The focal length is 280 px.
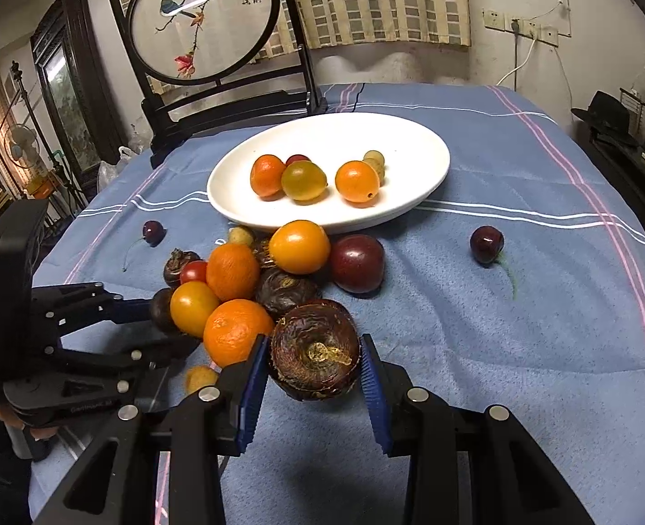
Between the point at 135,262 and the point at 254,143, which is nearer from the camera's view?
the point at 135,262

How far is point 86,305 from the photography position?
149mm

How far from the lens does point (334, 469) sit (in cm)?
11.3

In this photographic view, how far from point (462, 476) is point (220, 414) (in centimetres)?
12.2

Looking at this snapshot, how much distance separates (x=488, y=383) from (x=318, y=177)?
0.684ft

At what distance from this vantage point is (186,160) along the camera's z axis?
1.406 feet

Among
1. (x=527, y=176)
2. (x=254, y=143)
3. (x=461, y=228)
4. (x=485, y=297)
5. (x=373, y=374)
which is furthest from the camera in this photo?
(x=254, y=143)

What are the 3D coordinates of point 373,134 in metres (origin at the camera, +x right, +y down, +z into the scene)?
(0.068, -0.168, 0.336)

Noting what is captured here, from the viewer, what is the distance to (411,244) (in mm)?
209

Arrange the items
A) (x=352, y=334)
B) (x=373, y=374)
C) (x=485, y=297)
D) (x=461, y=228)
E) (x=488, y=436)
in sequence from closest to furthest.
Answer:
(x=488, y=436), (x=373, y=374), (x=352, y=334), (x=485, y=297), (x=461, y=228)

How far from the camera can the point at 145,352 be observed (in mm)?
143

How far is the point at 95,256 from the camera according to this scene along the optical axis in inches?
10.98

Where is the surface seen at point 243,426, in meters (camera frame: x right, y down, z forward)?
(-0.022, 0.046, 0.067)

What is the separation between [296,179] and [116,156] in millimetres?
1508

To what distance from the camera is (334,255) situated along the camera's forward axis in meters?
0.178

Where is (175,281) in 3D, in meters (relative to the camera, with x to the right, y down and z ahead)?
(-0.124, 0.015, 0.212)

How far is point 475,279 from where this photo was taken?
17.7cm

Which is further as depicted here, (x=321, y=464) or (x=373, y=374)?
(x=321, y=464)

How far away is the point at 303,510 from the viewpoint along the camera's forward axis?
0.098 m

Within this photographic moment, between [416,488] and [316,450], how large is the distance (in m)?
0.096

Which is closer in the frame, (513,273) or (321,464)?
(321,464)

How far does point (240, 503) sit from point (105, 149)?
1731 mm

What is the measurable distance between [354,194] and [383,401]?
0.185 m
